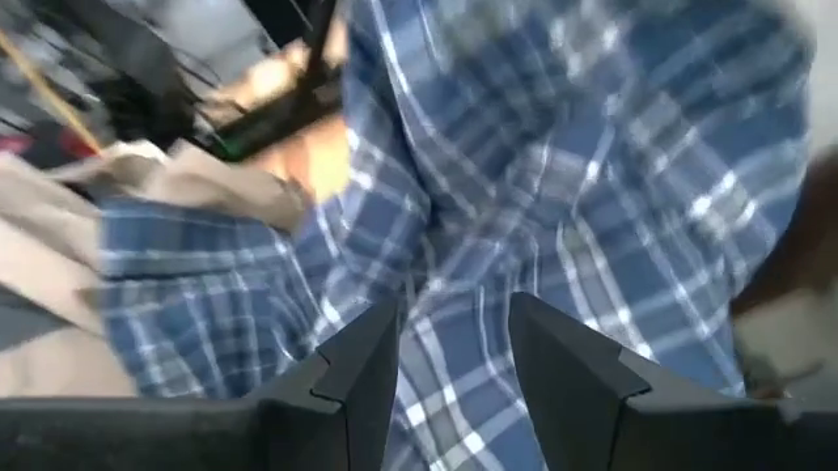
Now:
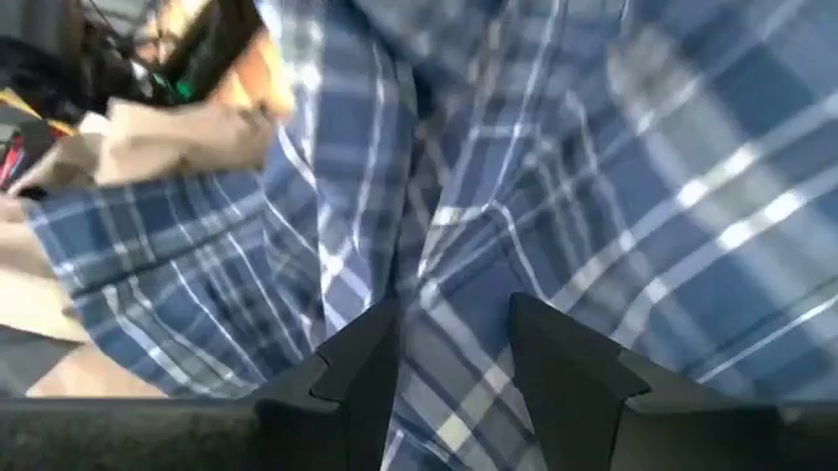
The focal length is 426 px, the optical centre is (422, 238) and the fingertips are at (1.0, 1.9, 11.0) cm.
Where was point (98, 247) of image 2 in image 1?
[137, 248]
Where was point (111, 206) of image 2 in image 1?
[164, 219]
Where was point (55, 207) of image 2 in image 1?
[118, 206]
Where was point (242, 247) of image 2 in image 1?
[246, 285]
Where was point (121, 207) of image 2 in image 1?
[168, 223]
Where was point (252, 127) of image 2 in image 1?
[286, 196]
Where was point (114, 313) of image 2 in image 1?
[125, 304]
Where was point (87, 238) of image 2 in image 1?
[132, 238]
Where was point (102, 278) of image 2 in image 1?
[129, 273]
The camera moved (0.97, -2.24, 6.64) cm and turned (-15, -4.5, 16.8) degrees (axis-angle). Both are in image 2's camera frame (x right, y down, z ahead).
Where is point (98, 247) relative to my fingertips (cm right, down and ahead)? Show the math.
Match in image 1: (137, 248)
Lens distortion: small
Corrected for the turn = (137, 248) rotated by (15, 4.5, -16.8) degrees = (180, 213)
Shift in x = 180 - 98 = 82 px
Pixels from centre = 180 - 422 = -242 px
Depth = (focal length × move right - pixels from centre × move ahead) / shift = (426 × 0.97 - (-242) × 6.64) / 82 = (413.22 - (-1606.88)) / 82 = 2020.1 / 82 = 24.6 cm
Right of the camera ≈ -19.0 cm
Down from the camera ≈ 0.5 cm
Offset = (right, down, depth) - fingertips = (-19.0, 0.5, 24.6) - (1.0, 1.9, 11.0) = (-20.0, -1.4, 13.6) cm
Would closing now pinch that exact spot? no
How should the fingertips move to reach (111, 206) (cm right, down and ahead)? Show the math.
Match in image 1: (164, 219)
Lens distortion: small
Corrected for the turn = (164, 219) rotated by (15, 4.5, -16.8) degrees = (192, 179)
Shift in x = 192 - 111 = 81 px
Pixels from centre = 192 - 422 = -230 px
Depth = (focal length × move right - pixels from centre × move ahead) / shift = (426 × 0.97 - (-230) × 6.64) / 81 = (413.22 - (-1527.2)) / 81 = 1940.42 / 81 = 24.0 cm
Right of the camera ≈ -17.8 cm
Down from the camera ≈ -1.9 cm
Offset = (right, down, depth) - fingertips = (-17.8, -1.9, 24.0) - (1.0, 1.9, 11.0) = (-18.8, -3.8, 13.0) cm
Would closing now pinch that exact spot? no
